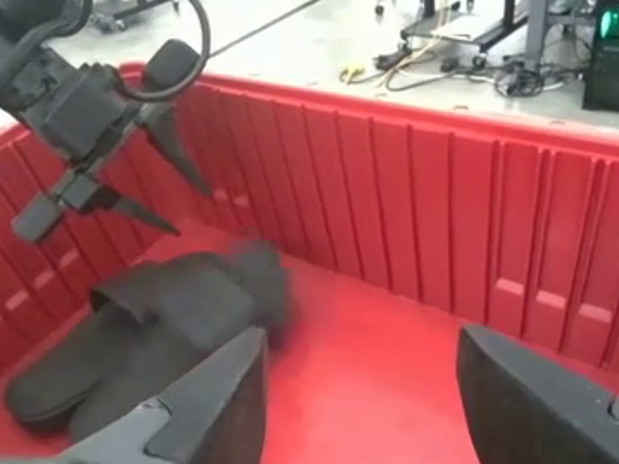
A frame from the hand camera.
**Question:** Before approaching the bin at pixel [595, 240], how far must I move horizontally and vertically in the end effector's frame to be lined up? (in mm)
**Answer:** In the gripper's own frame, pointing the fingers straight at the bin at pixel [595, 240] calls for a shift of 180 mm to the right and 70 mm down.

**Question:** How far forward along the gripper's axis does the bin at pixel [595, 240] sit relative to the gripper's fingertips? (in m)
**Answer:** The bin at pixel [595, 240] lies ahead of the gripper tips, along the gripper axis, by 0.260 m.

